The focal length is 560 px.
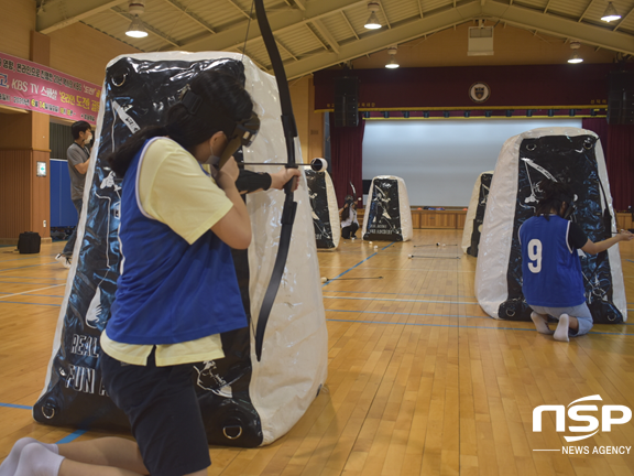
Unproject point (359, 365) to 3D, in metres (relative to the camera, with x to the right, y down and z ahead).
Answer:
(0.22, 0.67, 2.96)

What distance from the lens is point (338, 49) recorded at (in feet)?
47.7

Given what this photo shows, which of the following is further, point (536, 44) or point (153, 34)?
point (536, 44)

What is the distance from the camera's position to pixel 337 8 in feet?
37.0

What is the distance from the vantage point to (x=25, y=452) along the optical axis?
1.28m

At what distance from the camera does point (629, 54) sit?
13.6 meters

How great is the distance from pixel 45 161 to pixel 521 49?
39.2ft

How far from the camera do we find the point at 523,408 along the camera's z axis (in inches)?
91.4

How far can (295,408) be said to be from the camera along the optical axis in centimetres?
209

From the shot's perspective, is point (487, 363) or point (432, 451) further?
point (487, 363)

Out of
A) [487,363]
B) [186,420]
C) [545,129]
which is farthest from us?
[545,129]

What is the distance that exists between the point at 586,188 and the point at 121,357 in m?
3.65

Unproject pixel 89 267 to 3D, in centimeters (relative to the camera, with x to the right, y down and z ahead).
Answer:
(-85, 11, 210)

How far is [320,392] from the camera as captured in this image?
251cm

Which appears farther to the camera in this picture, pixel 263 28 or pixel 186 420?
pixel 263 28

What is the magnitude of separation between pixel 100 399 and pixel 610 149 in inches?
637

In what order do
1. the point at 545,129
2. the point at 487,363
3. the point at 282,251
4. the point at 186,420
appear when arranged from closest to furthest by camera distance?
the point at 186,420
the point at 282,251
the point at 487,363
the point at 545,129

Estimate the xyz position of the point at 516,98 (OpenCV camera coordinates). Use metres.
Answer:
(5.17, -3.60, 14.57)

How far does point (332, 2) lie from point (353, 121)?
3.64m

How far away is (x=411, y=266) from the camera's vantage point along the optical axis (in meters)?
7.45

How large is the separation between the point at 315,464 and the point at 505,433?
2.44 ft

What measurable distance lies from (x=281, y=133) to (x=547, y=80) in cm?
1415

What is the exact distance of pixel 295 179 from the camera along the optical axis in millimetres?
1750
